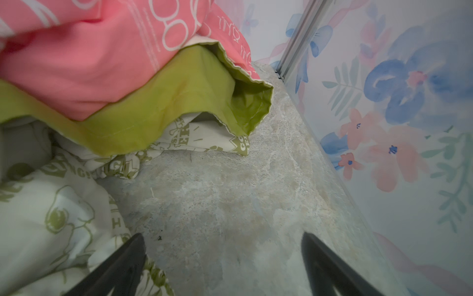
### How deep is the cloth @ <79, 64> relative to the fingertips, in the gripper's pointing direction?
34 mm.

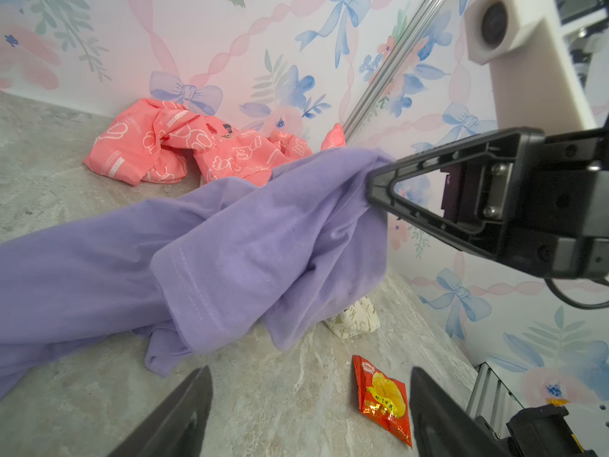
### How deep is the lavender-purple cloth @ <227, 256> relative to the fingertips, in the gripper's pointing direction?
56 mm.

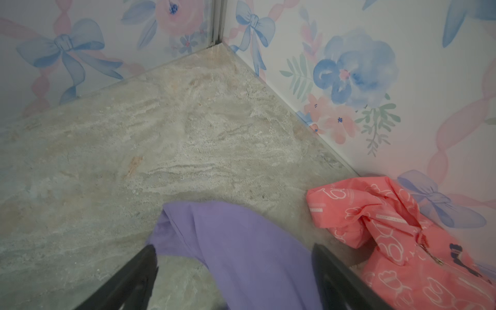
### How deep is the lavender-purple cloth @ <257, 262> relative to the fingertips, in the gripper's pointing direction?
125 mm.

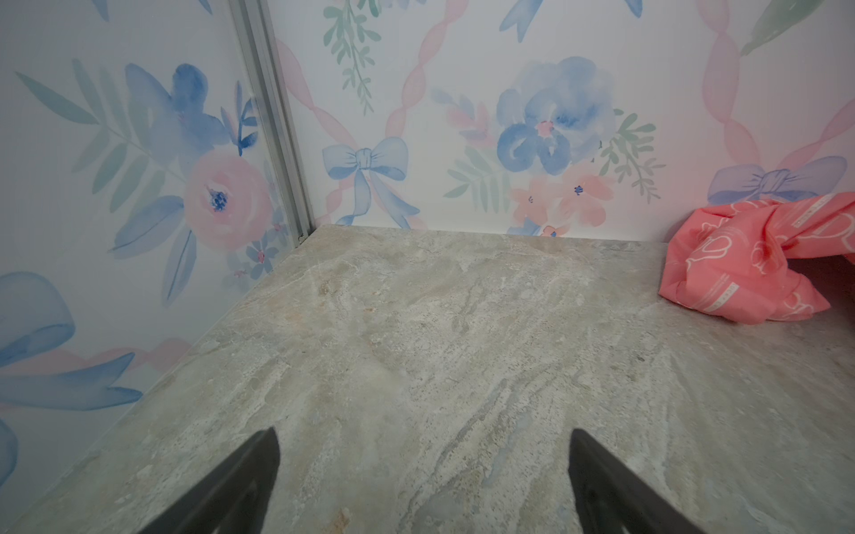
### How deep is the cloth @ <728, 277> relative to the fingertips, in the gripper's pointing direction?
185 mm.

